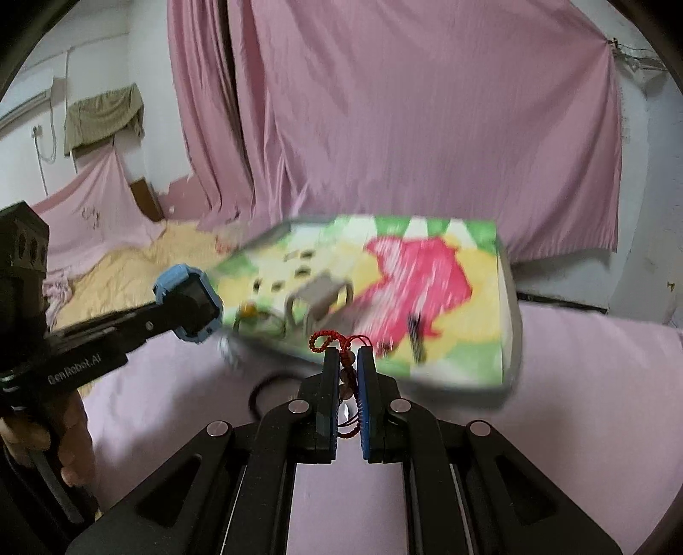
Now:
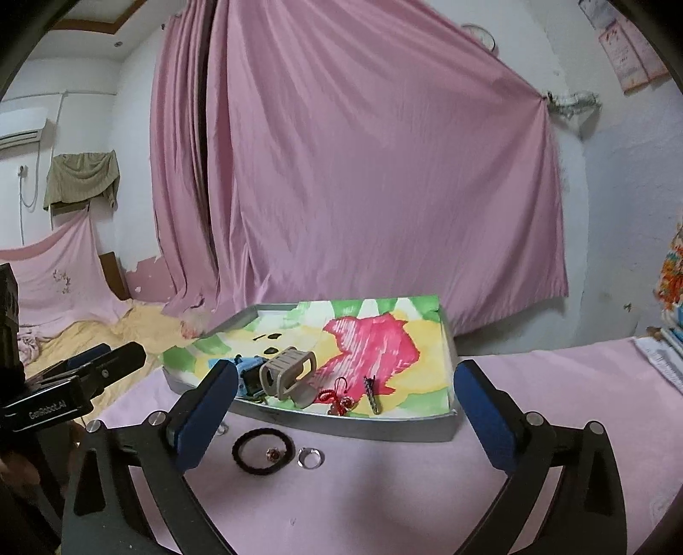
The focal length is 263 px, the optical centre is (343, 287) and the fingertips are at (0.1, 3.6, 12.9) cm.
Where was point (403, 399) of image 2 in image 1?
[451, 347]
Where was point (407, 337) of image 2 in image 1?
[459, 268]
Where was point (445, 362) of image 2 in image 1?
[501, 307]
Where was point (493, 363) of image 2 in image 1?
[550, 317]
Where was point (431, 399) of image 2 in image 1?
[482, 353]
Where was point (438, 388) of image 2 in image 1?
[492, 339]
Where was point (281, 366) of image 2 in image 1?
[310, 299]
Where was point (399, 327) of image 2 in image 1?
[451, 255]
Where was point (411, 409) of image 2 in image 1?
[459, 363]
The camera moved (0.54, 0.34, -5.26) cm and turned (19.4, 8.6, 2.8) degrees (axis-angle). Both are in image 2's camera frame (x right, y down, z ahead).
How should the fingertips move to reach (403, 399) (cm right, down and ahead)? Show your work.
In image 1: (451, 347)
Lens distortion: too large to triangulate
Depth ~ 24.3 cm
Right of the camera ~ 6.1 cm
Down from the camera ~ 11.3 cm
Offset = (right, down, depth) - fingertips = (6.1, 11.3, 24.3) - (0.1, 3.6, 12.9) = (6.0, 7.7, 11.4) cm
Between the fingers? no
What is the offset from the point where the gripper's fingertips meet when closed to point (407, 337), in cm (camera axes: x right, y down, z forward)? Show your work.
In image 1: (459, 268)
Lens distortion: too large to triangulate
Depth ~ 35.9 cm
Right of the camera ~ 9.1 cm
Down from the camera ~ 7.0 cm
Offset = (right, down, depth) - fingertips = (9.1, 7.0, 35.9) - (0.1, 3.6, 12.9) = (9.0, 3.4, 23.0) cm
Between the fingers? no
